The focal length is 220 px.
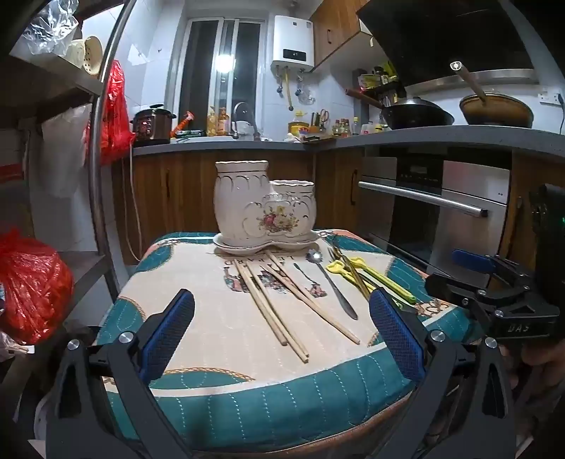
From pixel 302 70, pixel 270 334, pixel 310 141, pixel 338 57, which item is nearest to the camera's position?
pixel 270 334

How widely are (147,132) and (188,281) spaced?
3.941 feet

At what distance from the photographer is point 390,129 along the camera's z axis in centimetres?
121.5

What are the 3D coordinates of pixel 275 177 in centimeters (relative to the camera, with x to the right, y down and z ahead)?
(-2.5, -30.9, 121.5)

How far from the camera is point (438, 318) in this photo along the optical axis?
0.601 ft

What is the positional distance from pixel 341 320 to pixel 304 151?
3.779ft

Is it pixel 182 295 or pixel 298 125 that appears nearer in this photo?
pixel 182 295

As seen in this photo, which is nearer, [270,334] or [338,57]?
[270,334]

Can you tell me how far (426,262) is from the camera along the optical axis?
51.9cm

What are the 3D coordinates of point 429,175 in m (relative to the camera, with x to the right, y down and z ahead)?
(0.413, -0.155, 0.485)

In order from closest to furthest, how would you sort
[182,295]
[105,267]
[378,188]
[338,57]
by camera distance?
[182,295]
[105,267]
[378,188]
[338,57]

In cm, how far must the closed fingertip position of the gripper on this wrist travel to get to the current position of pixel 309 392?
8.0

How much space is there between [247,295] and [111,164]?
1250 millimetres

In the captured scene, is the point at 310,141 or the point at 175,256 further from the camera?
the point at 310,141

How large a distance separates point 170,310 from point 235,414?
0.284ft

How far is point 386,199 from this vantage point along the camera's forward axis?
68.1 centimetres

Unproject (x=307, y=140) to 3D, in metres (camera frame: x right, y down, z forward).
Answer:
(0.145, -0.487, 1.088)

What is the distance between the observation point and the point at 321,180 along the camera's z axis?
118.7cm

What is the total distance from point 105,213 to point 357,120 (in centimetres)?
168.8

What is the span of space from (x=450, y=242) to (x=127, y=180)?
145.4 centimetres

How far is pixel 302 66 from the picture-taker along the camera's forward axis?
4.690 ft

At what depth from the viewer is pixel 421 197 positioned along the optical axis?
0.482m

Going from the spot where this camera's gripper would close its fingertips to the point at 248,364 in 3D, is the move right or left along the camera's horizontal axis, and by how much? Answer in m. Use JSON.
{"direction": "left", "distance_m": 0.024}

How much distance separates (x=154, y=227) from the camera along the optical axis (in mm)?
1115

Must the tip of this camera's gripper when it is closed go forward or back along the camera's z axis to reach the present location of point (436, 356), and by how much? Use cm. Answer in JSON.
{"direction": "back", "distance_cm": 8.0}

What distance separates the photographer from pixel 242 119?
1670mm

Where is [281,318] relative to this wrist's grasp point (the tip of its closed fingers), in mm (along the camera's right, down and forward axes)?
(2, 51, 74)
